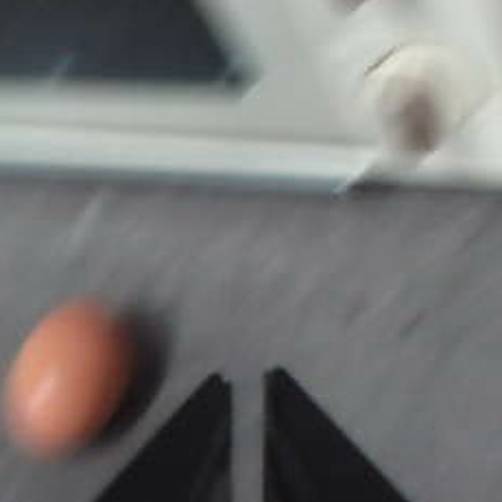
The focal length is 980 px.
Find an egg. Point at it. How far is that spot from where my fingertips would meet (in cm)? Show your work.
Where the fingertips would meet: pixel (250, 401), depth ≈ 12.3 cm
Egg: pixel (66, 378), depth ≈ 36.1 cm
Forward = object depth - fingertip depth = 36.1 - 12.3 = 23.8 cm
Right of the fingertips ≈ -6.5 cm
Down from the fingertips ≈ 4.9 cm
Distance = sqrt(forward^2 + right^2 + down^2) = sqrt(23.8^2 + (-6.5)^2 + 4.9^2) = 25.2 cm
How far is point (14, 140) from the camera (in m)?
0.47
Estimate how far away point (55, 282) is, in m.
0.44
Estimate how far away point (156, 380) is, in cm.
39.3
